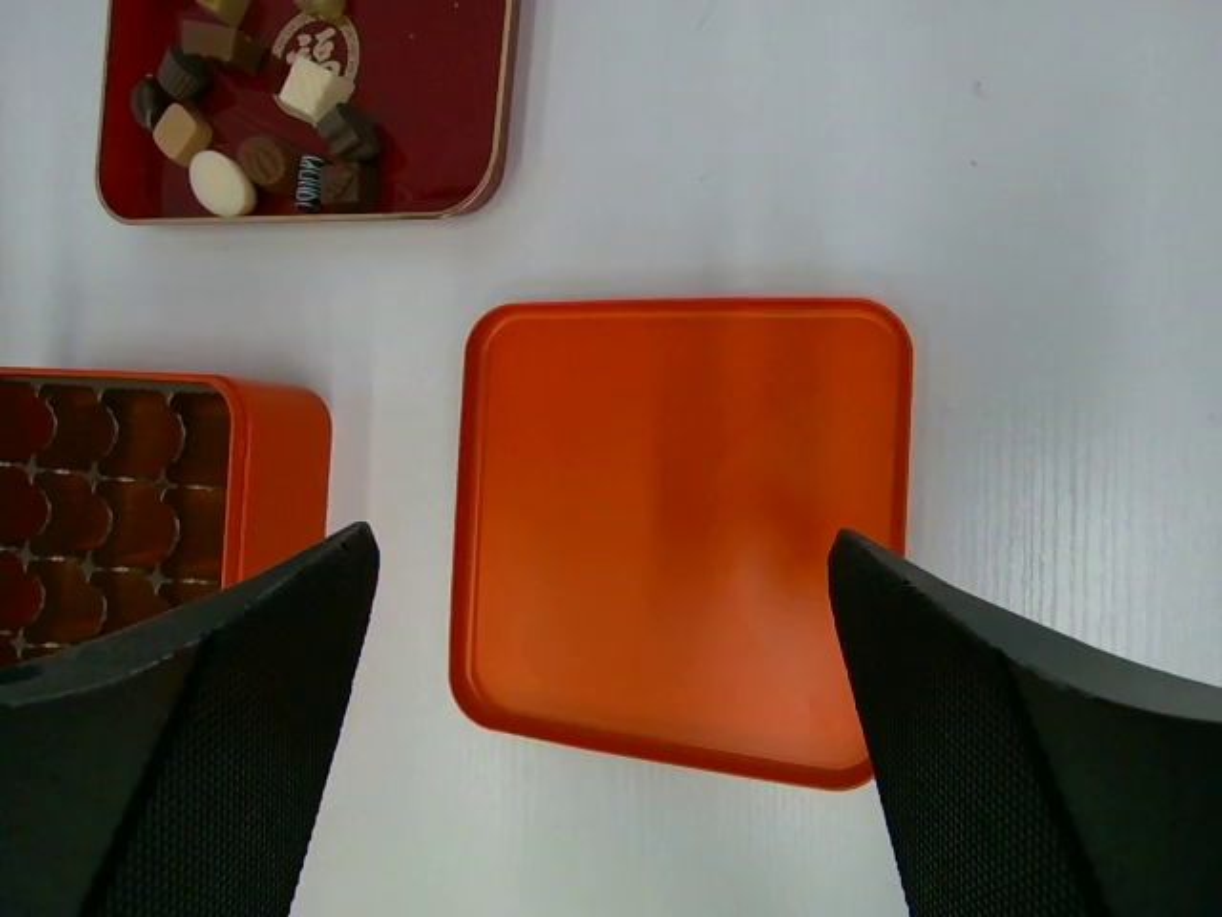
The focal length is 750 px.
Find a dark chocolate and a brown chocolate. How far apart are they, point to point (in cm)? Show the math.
Dark chocolate: at (184, 77), depth ≈ 37.6 cm
Brown chocolate: at (350, 132), depth ≈ 33.8 cm
Gap in the image plane ≈ 10.8 cm
Depth gap = 37.6 - 33.8 = 3.8 cm
Total distance = sqrt(gap in the image plane^2 + depth gap^2) = sqrt(10.8^2 + 3.8^2) = 11.4 cm
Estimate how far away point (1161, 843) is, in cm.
6.1
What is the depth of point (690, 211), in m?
0.309
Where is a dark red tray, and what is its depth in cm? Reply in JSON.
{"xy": [434, 71], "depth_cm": 34.6}
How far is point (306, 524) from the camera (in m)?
0.351
